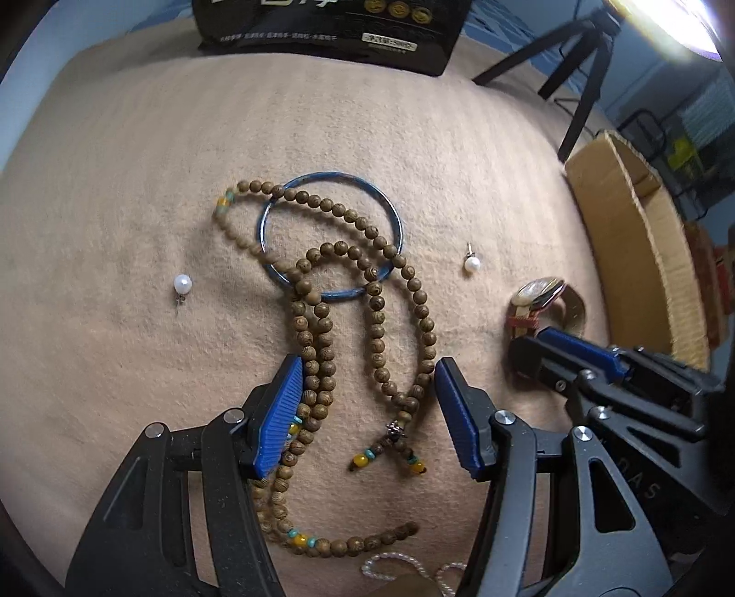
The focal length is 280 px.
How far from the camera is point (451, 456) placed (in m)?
0.11

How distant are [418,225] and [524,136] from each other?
167 mm

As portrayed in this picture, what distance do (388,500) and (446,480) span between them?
0.03 m

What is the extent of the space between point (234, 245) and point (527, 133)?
259 mm

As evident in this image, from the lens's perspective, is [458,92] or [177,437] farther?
[458,92]

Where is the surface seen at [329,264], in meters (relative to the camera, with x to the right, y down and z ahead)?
(-0.017, -0.011, 0.127)

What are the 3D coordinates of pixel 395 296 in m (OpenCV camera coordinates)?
(0.012, 0.003, 0.130)

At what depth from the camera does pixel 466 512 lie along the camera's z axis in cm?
10.6

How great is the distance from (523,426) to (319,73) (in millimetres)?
240

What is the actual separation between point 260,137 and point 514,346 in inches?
7.05

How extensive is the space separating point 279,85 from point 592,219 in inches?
9.84

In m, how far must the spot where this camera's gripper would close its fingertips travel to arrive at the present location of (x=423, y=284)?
0.05

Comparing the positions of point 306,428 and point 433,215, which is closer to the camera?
point 306,428

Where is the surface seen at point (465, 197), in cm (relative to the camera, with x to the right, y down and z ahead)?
(5.8, -5.5, 15.7)

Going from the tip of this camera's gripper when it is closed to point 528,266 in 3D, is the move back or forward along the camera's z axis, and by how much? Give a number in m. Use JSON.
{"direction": "forward", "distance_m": 0.024}

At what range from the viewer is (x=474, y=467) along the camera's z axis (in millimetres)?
62

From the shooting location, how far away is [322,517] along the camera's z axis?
0.310 feet

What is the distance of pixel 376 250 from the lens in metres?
0.13

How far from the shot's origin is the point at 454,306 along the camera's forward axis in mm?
135

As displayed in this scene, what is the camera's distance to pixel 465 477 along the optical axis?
0.368 feet

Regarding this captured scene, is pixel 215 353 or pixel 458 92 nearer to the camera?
pixel 215 353

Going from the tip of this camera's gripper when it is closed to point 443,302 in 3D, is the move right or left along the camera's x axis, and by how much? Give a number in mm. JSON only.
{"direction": "right", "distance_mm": 37}

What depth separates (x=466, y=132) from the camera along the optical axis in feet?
0.58

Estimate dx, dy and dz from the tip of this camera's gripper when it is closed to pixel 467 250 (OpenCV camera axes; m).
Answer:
(0.054, -0.056, 0.016)

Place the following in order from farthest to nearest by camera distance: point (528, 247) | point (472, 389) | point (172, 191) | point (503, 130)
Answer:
point (503, 130), point (528, 247), point (172, 191), point (472, 389)

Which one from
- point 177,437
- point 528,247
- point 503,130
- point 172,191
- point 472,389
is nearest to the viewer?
point 177,437

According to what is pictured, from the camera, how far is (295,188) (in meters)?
0.13
